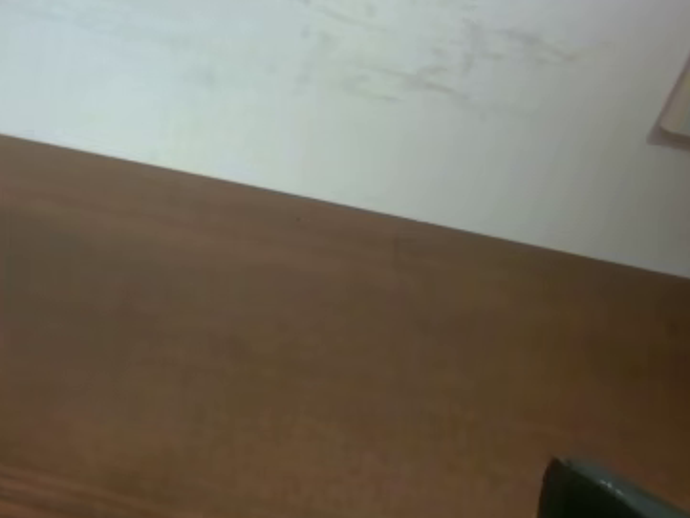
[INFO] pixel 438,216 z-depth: 65.1cm.
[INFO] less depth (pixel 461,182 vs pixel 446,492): Pixel 446,492.
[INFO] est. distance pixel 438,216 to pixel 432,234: 3.0cm.
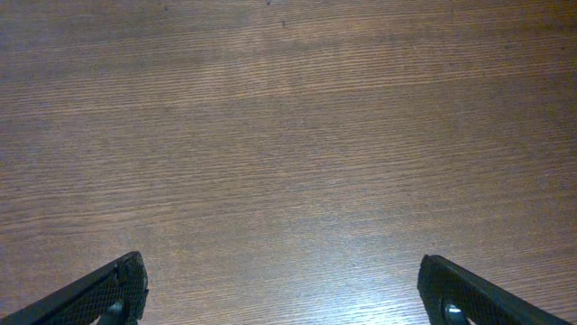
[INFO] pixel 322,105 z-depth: 28.2cm.
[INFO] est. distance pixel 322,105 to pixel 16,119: 27.3cm.
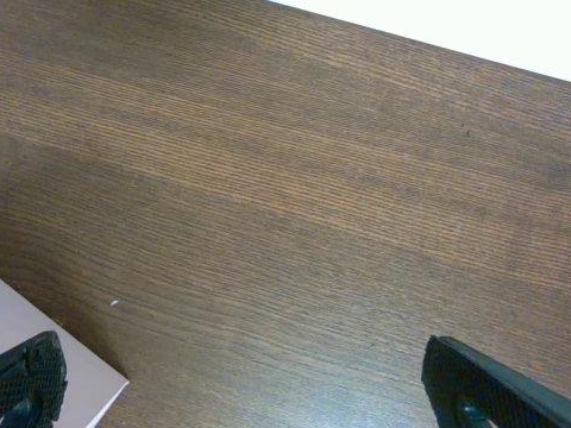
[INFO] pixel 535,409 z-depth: 6.5cm.
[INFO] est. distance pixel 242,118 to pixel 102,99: 10.3cm.
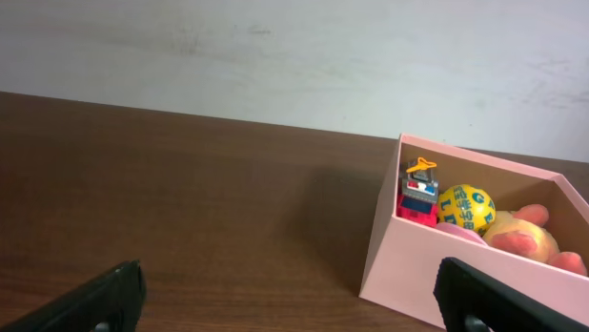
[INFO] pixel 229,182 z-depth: 42.8cm.
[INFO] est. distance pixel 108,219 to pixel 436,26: 58.6cm.
